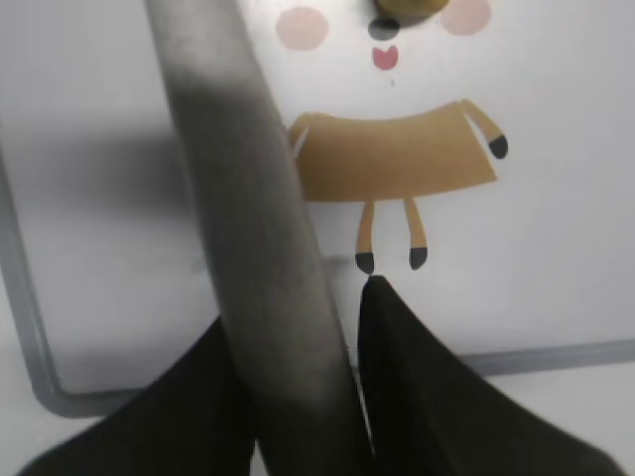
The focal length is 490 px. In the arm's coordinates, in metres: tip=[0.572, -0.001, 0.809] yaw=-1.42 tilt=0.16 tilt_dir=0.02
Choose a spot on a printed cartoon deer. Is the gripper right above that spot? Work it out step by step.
Printed cartoon deer: at (392, 165)
Going straight down, the gripper lands at: (314, 321)
Offset right in the picture ≈ 0.023 m
Offset up in the picture ≈ 0.035 m
Picture right, in the arm's axes = (cos(yaw), sin(yaw)) = (cos(-1.42), sin(-1.42)) = (0.150, -0.989)
Picture up, in the arm's axes = (-sin(yaw), cos(yaw)) = (0.989, 0.150)
Move = offset right * picture right + offset up * picture up = 0.023 * (0.150, -0.989) + 0.035 * (0.989, 0.150) = (0.038, -0.017) m
Target = tip + move = (0.572, -0.001) + (0.038, -0.017) = (0.610, -0.018) m
Length of the move = sqrt(0.038^2 + (-0.017)^2) = 0.042 m
Lined up (within 0.02 m)? 0.042 >= 0.02, so no
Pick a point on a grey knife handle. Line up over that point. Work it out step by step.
Grey knife handle: at (248, 198)
Going straight down, the gripper lands at: (314, 321)
Offset right in the picture ≈ -0.012 m
Offset up in the picture ≈ 0.038 m
Picture right, in the arm's axes = (cos(yaw), sin(yaw)) = (cos(-1.42), sin(-1.42)) = (0.150, -0.989)
Picture up, in the arm's axes = (-sin(yaw), cos(yaw)) = (0.989, 0.150)
Move = offset right * picture right + offset up * picture up = -0.012 * (0.150, -0.989) + 0.038 * (0.989, 0.150) = (0.036, 0.018) m
Target = tip + move = (0.572, -0.001) + (0.036, 0.018) = (0.608, 0.017) m
Length of the move = sqrt(0.036^2 + 0.018^2) = 0.040 m
Lined up to begin with (within 0.02 m)? 0.040 >= 0.02, so no
